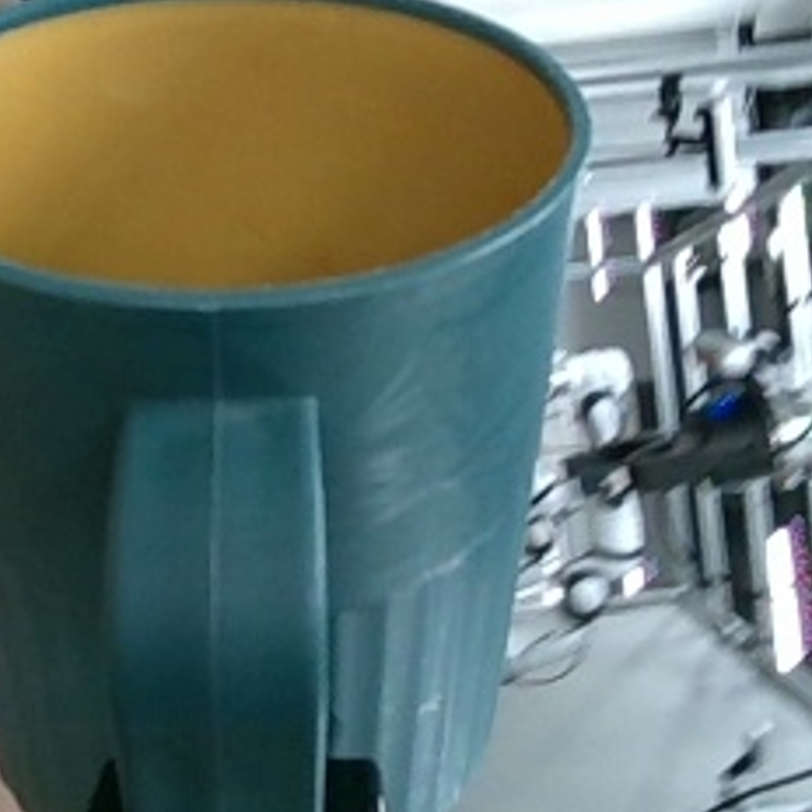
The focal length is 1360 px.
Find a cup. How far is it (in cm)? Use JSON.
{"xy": [243, 348], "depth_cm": 11.8}
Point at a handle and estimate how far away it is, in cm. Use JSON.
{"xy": [215, 659], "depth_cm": 10.7}
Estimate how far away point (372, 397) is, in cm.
12.4
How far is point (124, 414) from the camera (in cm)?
12.2
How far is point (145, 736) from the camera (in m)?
0.110
